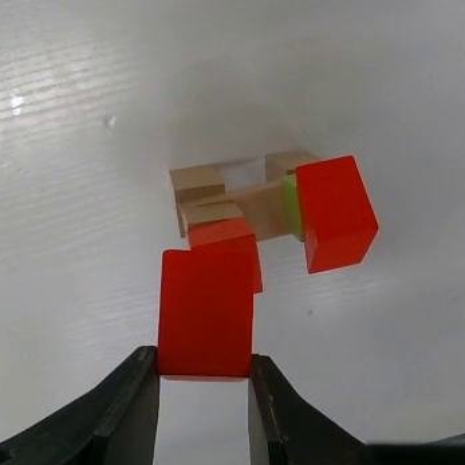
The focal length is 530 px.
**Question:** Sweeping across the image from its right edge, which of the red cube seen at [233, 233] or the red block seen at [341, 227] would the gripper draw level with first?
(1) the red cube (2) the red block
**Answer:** (2)

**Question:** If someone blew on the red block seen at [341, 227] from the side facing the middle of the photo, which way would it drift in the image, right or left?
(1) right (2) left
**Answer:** (1)

